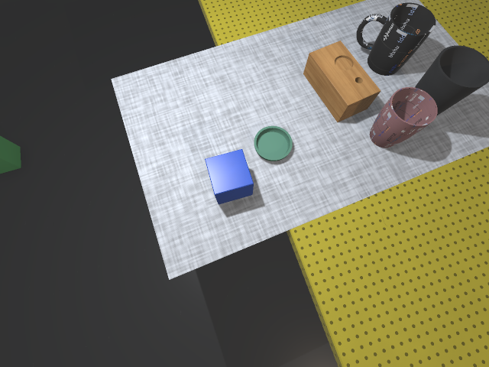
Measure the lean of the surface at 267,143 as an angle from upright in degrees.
90°
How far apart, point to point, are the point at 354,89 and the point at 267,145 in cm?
16.6 cm
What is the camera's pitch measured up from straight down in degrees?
19°
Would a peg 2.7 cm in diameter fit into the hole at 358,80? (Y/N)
N
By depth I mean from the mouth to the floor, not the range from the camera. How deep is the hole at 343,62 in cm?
0.4 cm
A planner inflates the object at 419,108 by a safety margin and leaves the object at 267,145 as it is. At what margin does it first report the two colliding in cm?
13.2 cm
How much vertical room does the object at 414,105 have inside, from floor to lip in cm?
8.2 cm
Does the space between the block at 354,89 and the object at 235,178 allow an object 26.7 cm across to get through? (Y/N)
N
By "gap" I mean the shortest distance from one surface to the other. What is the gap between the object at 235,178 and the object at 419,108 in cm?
21.3 cm
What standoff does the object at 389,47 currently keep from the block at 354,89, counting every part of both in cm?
4.3 cm
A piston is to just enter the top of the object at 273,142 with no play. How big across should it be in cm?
5.5 cm
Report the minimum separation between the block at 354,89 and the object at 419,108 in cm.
2.6 cm
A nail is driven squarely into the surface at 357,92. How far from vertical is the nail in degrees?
0°
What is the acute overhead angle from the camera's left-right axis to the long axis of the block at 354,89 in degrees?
64°
